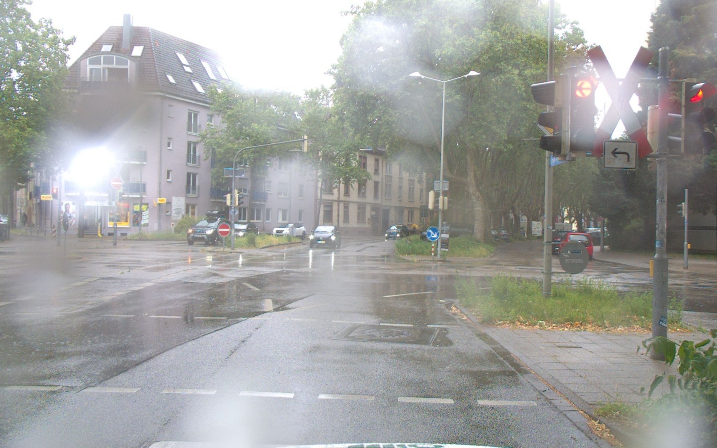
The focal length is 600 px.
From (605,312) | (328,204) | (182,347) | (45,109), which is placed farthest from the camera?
(328,204)

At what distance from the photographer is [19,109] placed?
3444cm

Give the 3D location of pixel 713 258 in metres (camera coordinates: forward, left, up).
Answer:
(6.72, -3.89, -0.41)

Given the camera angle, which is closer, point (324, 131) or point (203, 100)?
point (203, 100)

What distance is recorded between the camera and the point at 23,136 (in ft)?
112

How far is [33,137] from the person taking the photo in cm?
3454

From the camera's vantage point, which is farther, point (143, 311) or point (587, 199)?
point (143, 311)

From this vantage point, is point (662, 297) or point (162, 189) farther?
point (162, 189)

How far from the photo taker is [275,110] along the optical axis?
5497 cm

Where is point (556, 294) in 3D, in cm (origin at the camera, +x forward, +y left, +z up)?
(1143, -364, -133)

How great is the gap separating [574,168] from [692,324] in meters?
4.33

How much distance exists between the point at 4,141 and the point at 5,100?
3.10 m

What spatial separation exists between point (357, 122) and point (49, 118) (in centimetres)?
1846

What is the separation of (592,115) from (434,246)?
2072 cm

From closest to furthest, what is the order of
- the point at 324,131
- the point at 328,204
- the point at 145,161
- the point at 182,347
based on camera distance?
the point at 182,347 < the point at 145,161 < the point at 324,131 < the point at 328,204

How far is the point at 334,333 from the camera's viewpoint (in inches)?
318

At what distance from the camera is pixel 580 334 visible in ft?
28.4

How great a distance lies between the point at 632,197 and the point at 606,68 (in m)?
37.0

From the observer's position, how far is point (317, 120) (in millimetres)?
63841

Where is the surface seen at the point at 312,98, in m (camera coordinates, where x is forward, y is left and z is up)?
(64.59, 5.57, 12.41)

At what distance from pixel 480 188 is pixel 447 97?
13465 mm

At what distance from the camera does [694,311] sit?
1119 cm

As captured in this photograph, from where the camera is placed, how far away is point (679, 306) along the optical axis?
9.59 meters
